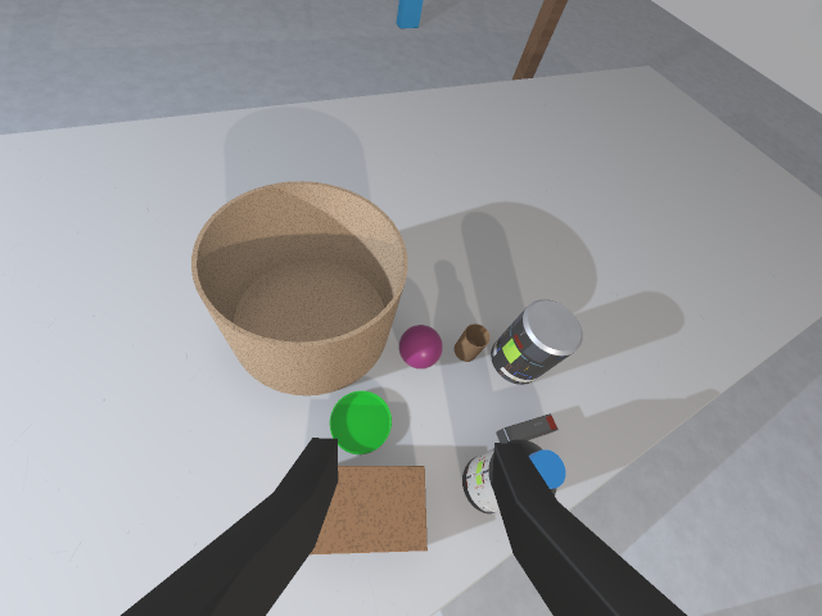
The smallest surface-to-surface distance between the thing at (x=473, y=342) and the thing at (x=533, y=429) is 97 mm.
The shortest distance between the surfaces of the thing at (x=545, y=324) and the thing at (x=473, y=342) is 18 mm.
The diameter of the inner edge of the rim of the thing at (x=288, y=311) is 198 mm.
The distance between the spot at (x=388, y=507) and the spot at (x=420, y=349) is 170 mm.
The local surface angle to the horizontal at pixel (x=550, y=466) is 0 degrees.
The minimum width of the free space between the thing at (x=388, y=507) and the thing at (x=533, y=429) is 110 mm.
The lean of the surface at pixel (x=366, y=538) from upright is 90 degrees.
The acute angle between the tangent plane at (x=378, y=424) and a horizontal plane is 0 degrees.
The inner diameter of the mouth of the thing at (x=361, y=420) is 70 mm.
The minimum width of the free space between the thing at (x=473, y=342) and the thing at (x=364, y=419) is 122 mm.
